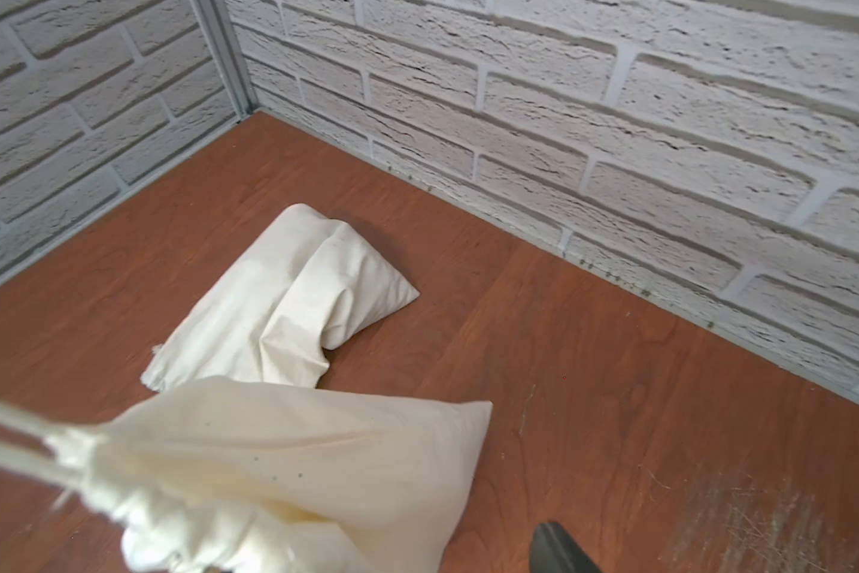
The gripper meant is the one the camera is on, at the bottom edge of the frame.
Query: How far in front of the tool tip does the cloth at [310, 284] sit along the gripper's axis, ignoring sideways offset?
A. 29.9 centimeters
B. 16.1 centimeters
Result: A
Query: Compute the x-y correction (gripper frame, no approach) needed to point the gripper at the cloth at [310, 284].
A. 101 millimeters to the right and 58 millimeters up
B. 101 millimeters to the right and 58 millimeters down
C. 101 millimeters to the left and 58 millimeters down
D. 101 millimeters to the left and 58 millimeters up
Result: C
